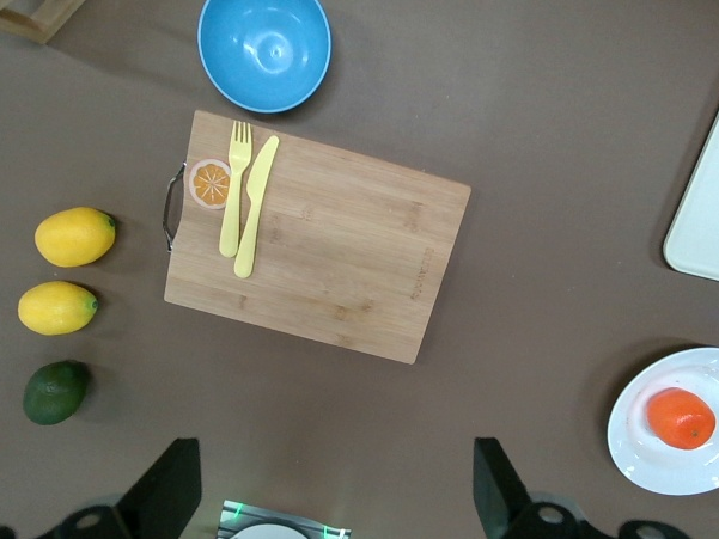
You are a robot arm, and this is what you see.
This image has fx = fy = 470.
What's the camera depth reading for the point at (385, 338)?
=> Approximately 59.4 centimetres
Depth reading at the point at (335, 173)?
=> Approximately 53.9 centimetres
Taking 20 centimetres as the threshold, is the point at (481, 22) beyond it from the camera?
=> Yes
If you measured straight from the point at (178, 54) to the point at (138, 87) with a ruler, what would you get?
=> Approximately 6.1 centimetres
